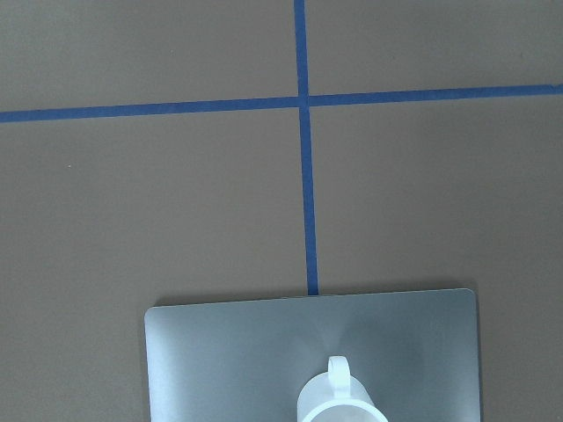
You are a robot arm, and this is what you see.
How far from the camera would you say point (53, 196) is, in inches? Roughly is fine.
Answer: 15
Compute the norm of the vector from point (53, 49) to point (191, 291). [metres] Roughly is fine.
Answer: 0.26
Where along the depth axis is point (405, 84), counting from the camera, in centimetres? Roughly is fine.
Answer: 38
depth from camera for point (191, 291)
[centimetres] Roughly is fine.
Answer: 38
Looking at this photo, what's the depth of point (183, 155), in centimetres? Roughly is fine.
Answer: 38
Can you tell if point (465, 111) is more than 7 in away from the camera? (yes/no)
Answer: yes
